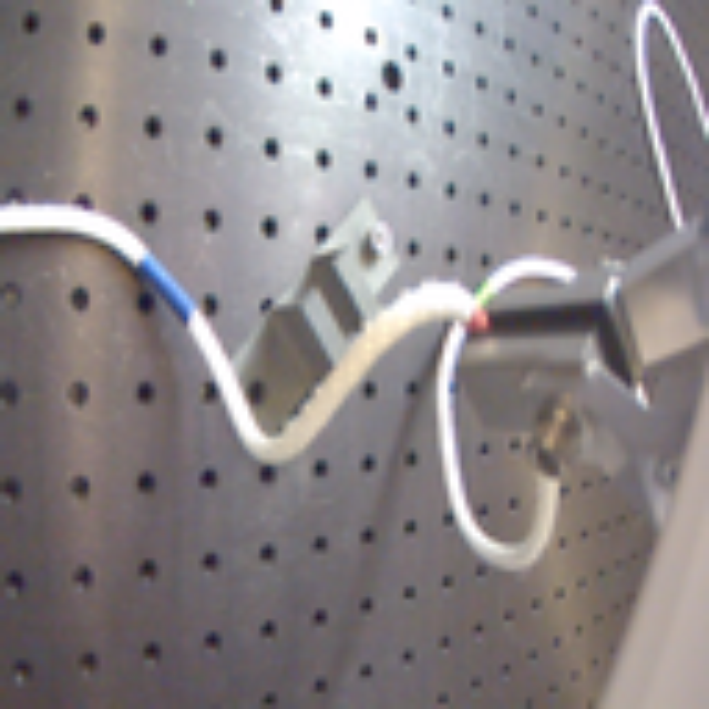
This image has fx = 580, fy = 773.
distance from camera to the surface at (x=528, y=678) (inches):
12.8
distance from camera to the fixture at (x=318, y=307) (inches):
8.2
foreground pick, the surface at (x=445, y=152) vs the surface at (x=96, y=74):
surface at (x=96, y=74)
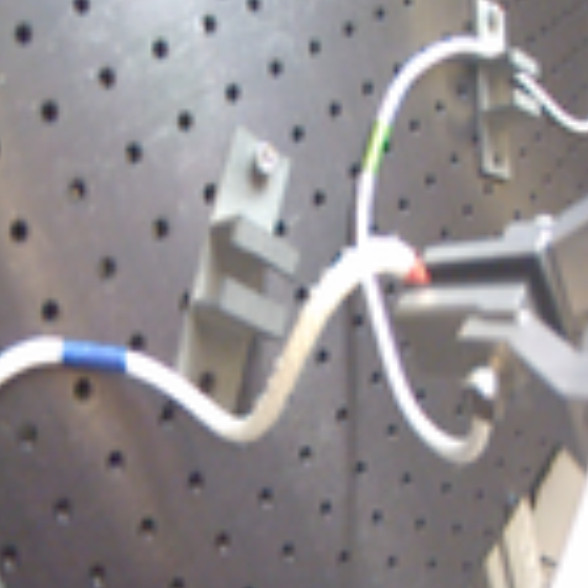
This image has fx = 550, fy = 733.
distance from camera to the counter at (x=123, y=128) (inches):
7.9
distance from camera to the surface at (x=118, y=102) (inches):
7.9
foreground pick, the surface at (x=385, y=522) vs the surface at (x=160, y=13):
surface at (x=160, y=13)
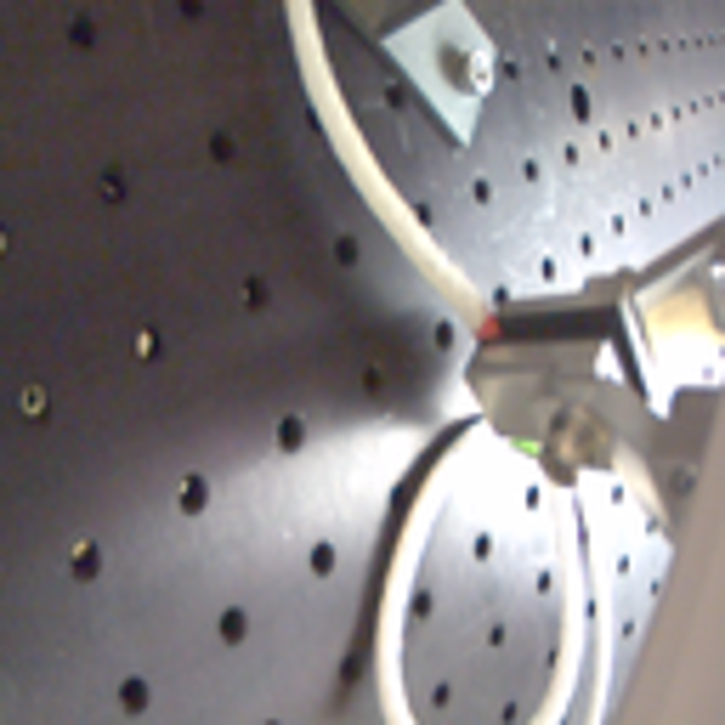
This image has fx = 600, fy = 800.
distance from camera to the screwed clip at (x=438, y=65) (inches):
6.0
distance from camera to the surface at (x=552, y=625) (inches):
7.6
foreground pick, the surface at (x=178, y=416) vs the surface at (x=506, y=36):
surface at (x=178, y=416)
